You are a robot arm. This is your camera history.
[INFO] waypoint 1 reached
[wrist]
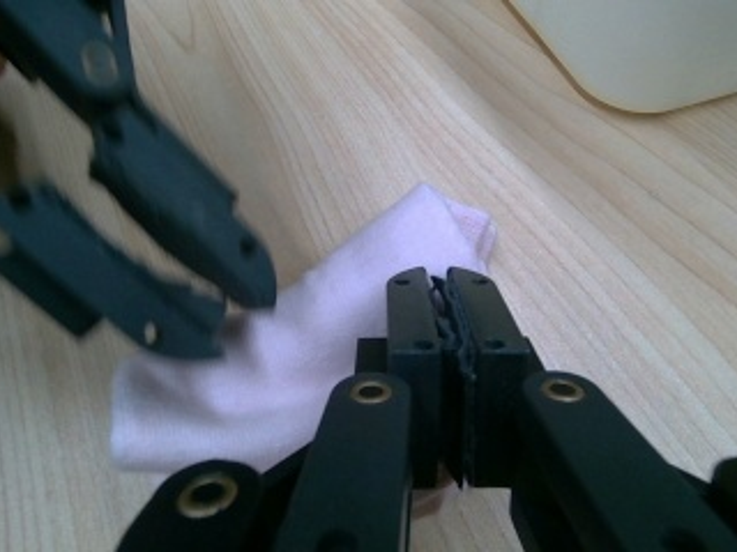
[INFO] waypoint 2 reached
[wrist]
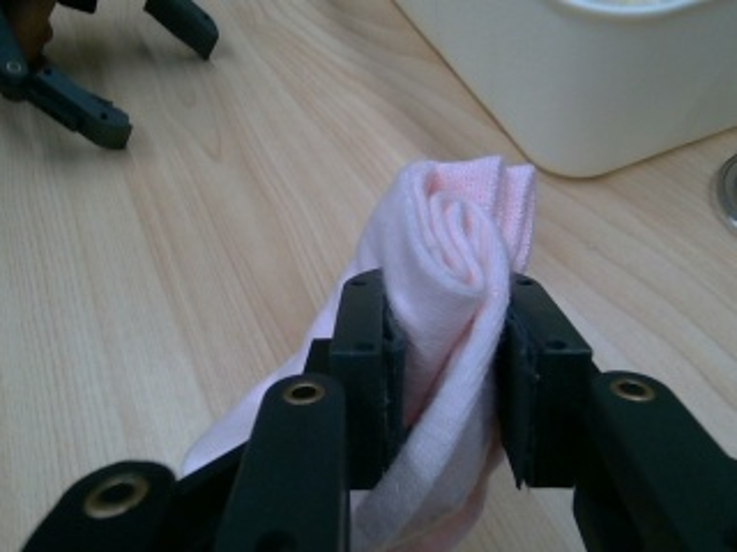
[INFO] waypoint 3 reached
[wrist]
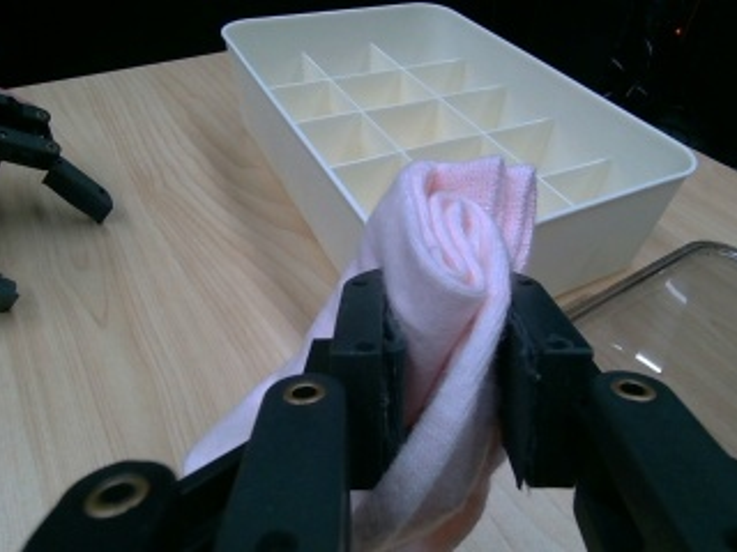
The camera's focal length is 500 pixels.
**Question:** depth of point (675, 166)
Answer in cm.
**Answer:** 27.6 cm.

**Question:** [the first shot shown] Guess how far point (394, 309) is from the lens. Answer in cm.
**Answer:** 8.6 cm.

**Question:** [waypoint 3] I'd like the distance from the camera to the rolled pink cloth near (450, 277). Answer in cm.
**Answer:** 8.3 cm.

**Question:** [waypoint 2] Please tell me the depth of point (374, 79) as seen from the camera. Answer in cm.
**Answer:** 26.6 cm.

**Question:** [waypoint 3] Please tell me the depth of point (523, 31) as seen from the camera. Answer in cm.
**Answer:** 141.6 cm.

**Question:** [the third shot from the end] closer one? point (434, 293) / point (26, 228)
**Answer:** Point (26, 228).

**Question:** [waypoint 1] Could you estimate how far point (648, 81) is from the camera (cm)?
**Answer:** 15.8 cm.

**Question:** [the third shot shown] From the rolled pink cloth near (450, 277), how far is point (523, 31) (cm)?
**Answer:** 157.2 cm.

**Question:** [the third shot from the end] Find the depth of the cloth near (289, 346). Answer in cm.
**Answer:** 10.4 cm.

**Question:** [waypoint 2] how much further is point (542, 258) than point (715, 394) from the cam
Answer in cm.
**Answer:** 3.7 cm.

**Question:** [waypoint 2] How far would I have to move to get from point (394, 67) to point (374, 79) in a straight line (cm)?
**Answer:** 1.5 cm.

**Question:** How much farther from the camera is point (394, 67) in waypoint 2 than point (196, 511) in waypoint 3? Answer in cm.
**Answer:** 20.9 cm.

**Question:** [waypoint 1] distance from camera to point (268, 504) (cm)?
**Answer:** 5.7 cm.

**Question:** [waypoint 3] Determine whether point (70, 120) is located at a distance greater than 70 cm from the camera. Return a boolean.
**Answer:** False

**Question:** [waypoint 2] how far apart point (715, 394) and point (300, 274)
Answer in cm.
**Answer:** 14.9 cm.

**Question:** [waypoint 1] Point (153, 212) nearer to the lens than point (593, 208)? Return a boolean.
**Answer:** True

